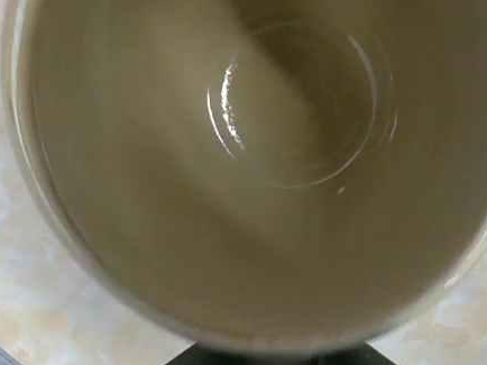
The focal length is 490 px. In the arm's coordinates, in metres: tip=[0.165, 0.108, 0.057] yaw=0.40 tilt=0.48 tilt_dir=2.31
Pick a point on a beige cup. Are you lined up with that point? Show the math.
Beige cup: at (275, 129)
Spot straight below the gripper: (281, 313)
Offset right in the picture ≈ -0.008 m
Offset up in the picture ≈ 0.051 m
Picture right, in the arm's axes = (cos(yaw), sin(yaw)) = (cos(0.40), sin(0.40)) = (0.921, 0.389)
Picture up, in the arm's axes = (-sin(yaw), cos(yaw)) = (-0.389, 0.921)
Move = offset right * picture right + offset up * picture up = -0.008 * (0.921, 0.389) + 0.051 * (-0.389, 0.921) = (-0.027, 0.044) m
Target = tip + move = (0.165, 0.108) + (-0.027, 0.044) = (0.138, 0.152) m
Distance to move = sqrt((-0.027)^2 + 0.044^2) = 0.052 m
Lined up (within 0.02 m)? 0.052 >= 0.02, so no
